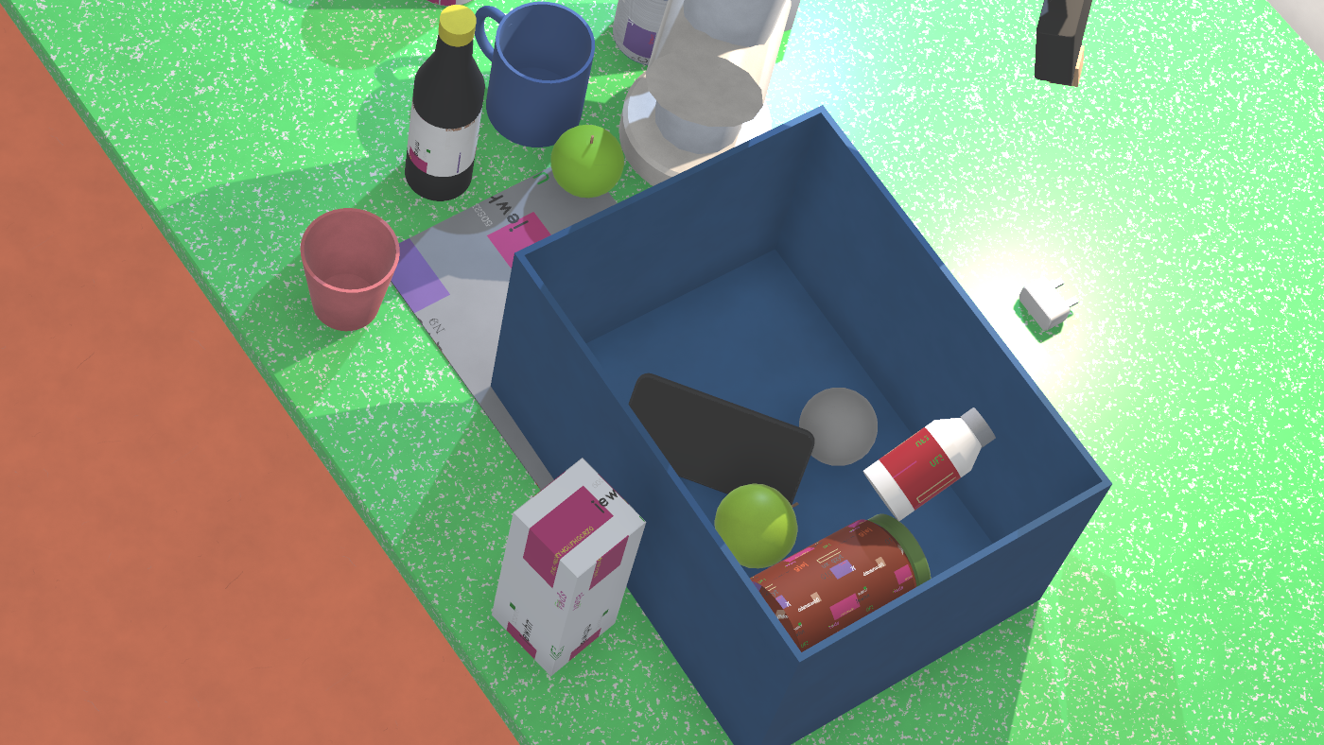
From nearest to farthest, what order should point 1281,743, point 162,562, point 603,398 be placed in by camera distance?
1. point 603,398
2. point 1281,743
3. point 162,562

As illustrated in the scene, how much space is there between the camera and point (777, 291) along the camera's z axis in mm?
2449

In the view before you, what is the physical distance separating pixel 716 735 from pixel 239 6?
809 mm

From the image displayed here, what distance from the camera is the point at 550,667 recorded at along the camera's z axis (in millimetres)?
2233

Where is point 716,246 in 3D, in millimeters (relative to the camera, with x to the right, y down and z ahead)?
(47, -109, 2386)

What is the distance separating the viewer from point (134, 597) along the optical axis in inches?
125.08

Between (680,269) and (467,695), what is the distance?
3.107ft

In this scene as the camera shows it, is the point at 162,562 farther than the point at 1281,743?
Yes

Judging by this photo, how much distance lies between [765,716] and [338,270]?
1.838ft

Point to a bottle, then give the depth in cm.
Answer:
(929, 461), 216.7 cm

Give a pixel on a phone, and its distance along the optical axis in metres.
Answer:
(721,438), 2.324 metres

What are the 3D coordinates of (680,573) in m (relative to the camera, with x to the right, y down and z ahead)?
(0.014, 0.157, 2.172)

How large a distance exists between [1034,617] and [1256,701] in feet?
0.650

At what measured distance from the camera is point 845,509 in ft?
7.721

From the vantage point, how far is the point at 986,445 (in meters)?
2.289

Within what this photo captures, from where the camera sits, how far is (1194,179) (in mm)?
2578

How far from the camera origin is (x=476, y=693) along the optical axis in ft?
10.430

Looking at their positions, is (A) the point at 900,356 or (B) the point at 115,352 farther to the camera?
(B) the point at 115,352

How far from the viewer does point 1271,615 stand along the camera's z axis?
236.7 cm
